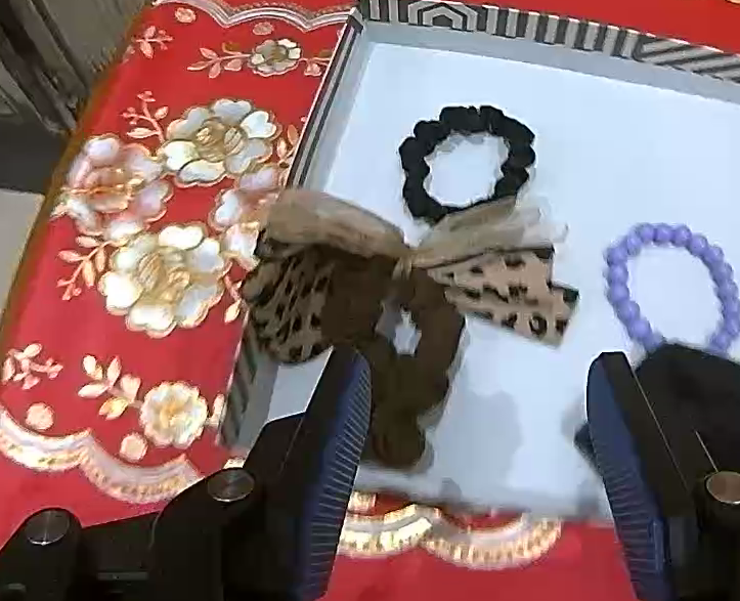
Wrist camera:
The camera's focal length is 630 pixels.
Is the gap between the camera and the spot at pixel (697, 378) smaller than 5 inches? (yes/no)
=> No.
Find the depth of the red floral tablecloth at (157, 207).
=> 12.0 inches.
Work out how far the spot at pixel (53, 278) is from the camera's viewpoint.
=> 11.2 inches.
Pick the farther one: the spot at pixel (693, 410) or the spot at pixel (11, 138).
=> The spot at pixel (11, 138).
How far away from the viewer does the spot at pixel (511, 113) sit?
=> 11.9 inches.
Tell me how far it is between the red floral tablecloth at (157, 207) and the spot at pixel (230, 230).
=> 1.7 inches.
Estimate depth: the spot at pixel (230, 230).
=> 11.7 inches.
